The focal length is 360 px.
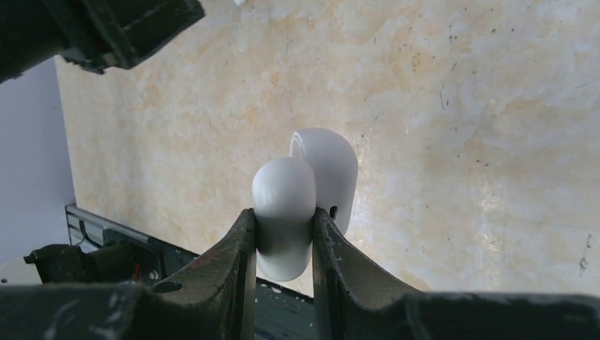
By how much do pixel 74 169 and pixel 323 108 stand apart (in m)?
0.630

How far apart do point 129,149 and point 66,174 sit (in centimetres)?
33.0

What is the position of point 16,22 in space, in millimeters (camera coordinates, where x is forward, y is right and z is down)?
(205, -167, -87)

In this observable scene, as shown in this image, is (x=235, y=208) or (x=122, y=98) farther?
(x=122, y=98)

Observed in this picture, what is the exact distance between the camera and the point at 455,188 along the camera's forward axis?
243mm

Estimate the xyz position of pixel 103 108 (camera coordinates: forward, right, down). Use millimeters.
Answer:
(580, -325, -102)

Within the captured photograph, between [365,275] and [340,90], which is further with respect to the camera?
[340,90]

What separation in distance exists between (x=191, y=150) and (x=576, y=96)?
1.232 feet

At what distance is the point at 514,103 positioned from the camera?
0.213m

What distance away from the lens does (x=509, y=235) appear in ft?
0.744

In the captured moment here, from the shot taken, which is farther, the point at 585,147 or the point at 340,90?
the point at 340,90

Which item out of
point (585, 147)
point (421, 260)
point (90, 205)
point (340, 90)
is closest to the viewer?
point (585, 147)

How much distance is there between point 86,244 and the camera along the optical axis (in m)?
0.719

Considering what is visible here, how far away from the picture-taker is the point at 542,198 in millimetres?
212

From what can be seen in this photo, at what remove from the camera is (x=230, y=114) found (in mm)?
379

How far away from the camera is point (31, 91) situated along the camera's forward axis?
2.281ft

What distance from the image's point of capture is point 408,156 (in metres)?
0.261

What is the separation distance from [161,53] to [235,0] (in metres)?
0.151

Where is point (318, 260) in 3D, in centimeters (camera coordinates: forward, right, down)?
(11.9, 0.6, 3.0)

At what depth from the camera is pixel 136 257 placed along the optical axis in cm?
56.1

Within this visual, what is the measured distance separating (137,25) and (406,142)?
0.682 ft

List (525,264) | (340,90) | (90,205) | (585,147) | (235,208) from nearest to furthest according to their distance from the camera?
(585,147) → (525,264) → (340,90) → (235,208) → (90,205)

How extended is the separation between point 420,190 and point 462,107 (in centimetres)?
6.5
